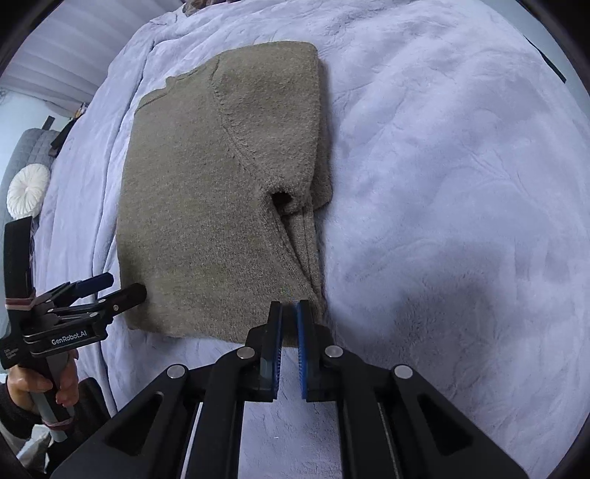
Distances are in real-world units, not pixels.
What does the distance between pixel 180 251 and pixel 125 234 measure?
94mm

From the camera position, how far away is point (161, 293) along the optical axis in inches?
6.91

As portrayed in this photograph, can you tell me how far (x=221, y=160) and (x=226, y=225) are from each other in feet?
0.17

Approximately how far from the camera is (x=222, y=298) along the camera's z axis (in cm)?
15.3

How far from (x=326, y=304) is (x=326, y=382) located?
7.0 centimetres

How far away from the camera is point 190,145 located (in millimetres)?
174

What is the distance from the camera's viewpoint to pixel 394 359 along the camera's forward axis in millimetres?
113

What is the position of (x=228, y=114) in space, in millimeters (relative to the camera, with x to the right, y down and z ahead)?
(-50, -114, 158)

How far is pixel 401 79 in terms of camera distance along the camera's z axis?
0.12 metres

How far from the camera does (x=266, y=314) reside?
0.14 metres

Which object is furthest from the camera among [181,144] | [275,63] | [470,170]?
[181,144]

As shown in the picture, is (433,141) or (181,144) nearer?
(433,141)

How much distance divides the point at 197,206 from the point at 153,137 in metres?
0.14

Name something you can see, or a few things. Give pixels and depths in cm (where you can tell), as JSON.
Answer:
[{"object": "wide bed", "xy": [460, 184], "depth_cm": 10.1}, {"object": "round white cushion", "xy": [27, 189]}]

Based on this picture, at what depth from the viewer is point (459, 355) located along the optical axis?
0.10 meters

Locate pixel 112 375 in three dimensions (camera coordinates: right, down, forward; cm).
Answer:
(-27.0, 18.9, 23.1)

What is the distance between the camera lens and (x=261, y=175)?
0.14 metres

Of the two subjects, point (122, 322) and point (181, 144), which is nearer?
point (181, 144)
